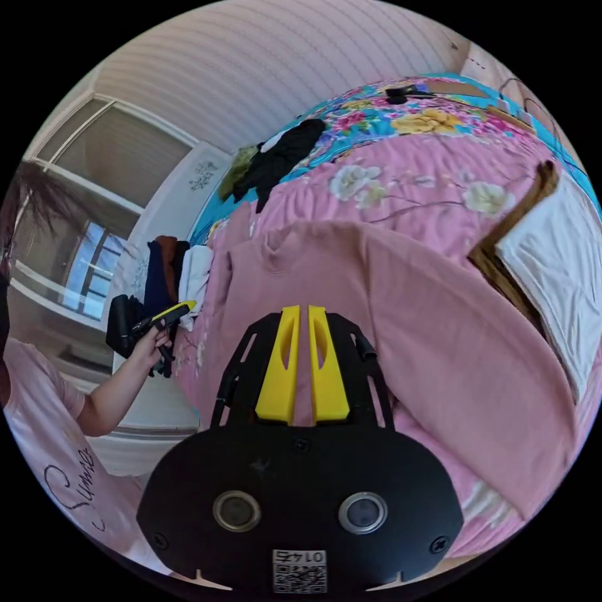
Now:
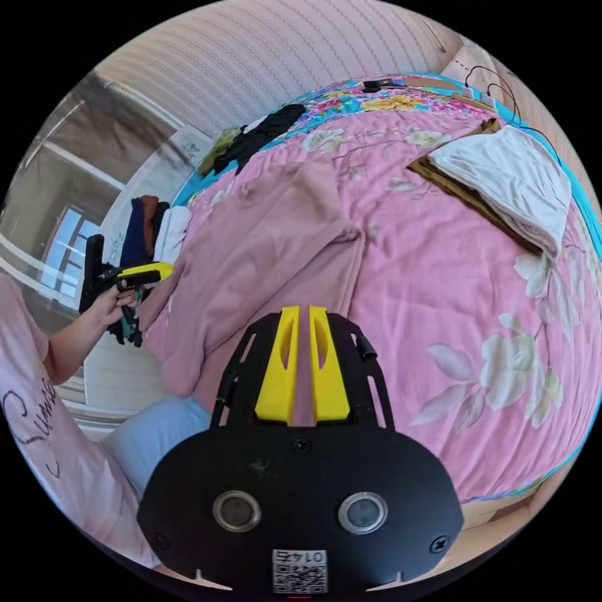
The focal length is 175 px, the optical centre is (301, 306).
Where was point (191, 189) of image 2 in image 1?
[212, 213]
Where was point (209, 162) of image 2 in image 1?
[227, 184]
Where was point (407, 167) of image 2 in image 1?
[469, 258]
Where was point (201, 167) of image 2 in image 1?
[220, 189]
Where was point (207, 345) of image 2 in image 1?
hidden
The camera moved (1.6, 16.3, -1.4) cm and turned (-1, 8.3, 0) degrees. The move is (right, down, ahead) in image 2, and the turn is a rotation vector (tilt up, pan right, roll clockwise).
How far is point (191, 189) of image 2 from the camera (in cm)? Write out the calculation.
Same point in image 1: (212, 213)
Lens distortion: too large to triangulate
Depth by eye ≈ 94.9 cm
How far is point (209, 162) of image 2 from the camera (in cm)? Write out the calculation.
Same point in image 1: (227, 184)
Lens distortion: too large to triangulate
Depth by eye ≈ 83.4 cm
